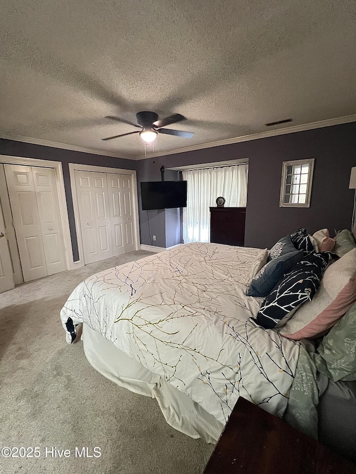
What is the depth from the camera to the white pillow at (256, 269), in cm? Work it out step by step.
Edge pixels: (267, 249), (247, 286)
Real size across the line of sight ≈ 38.5 cm
Size in the image = √((267 - 247)² + (286 - 249)²) = 42 px
Focal length ≈ 200 px
Depth = focal length · real size / size in the image = 200 · 38.5 / 42 = 183.3 cm
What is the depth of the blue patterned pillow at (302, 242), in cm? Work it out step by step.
Edge pixels: (296, 229), (309, 253)
Real size across the line of sight ≈ 24.4 cm
Size in the image = √((309 - 296)² + (253 - 229)²) = 27 px
Depth = focal length · real size / size in the image = 200 · 24.4 / 27 = 180.7 cm
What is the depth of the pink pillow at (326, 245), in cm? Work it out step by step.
Edge pixels: (319, 245), (335, 245)
Real size across the line of sight ≈ 14.1 cm
Size in the image = 335 - 319 = 16 px
Depth = focal length · real size / size in the image = 200 · 14.1 / 16 = 176.2 cm
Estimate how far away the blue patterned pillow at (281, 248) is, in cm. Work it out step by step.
Edge pixels: (268, 260), (297, 249)
Real size across the line of sight ≈ 28.7 cm
Size in the image = √((297 - 268)² + (260 - 249)²) = 31 px
Depth = focal length · real size / size in the image = 200 · 28.7 / 31 = 185.2 cm
